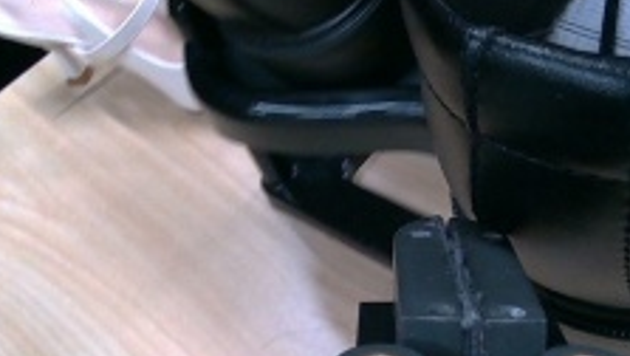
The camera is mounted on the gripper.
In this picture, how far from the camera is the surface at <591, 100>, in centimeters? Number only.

8.5

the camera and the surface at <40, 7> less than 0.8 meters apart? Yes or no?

yes

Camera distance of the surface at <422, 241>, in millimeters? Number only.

104

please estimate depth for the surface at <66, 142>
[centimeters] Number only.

43.5

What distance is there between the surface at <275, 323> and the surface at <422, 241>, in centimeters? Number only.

20.6

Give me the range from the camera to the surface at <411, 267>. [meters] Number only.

0.091

